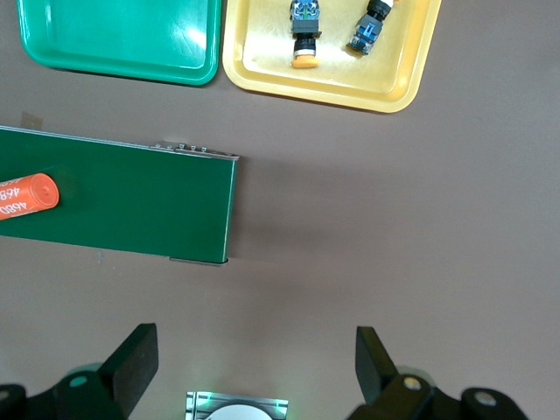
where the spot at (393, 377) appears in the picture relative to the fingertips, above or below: Below.
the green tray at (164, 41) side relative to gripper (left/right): Left.
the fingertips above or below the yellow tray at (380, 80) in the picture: Below.
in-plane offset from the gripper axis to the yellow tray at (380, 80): Right by 15.2 cm, then up by 20.7 cm.
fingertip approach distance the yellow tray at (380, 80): 33.7 cm.
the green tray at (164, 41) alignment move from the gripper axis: Left by 14.7 cm, then up by 25.5 cm.
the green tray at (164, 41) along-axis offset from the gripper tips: 32.6 cm.
